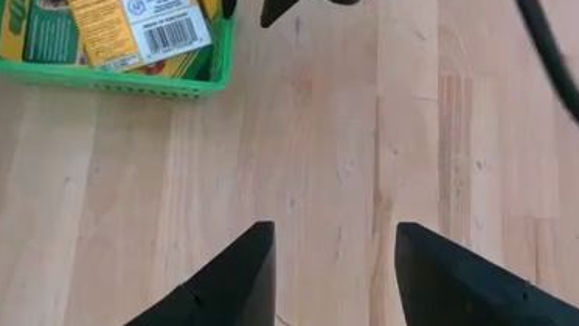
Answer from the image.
greater camera distance (point (272, 0), point (260, 323)) ... Point (272, 0)
point (20, 47) z-depth ... 319 mm
point (326, 275) z-depth ... 327 mm
distance from point (69, 131) to point (20, 47) ... 62 mm
measured distance point (326, 275) to point (260, 323) ... 250 mm
point (69, 131) distance from lens ... 321 mm
